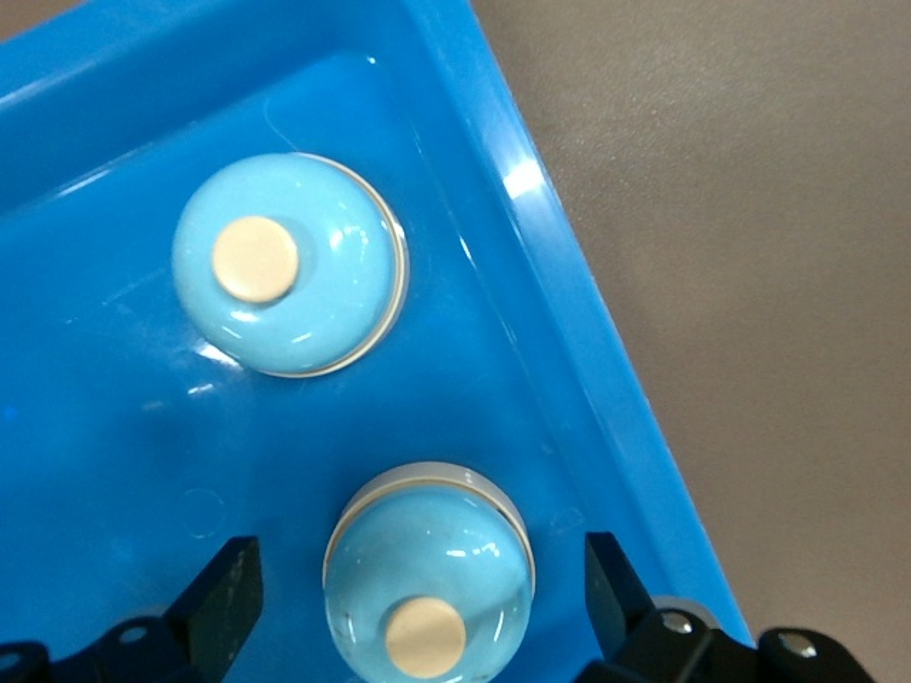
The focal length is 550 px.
Relative to the gripper's current aim, how far over and up or down is the tray near 570,313?
a. left 2 inches, then down 3 inches b. right 2 inches, then up 3 inches c. left 2 inches, then up 3 inches d. right 2 inches, then down 3 inches
b

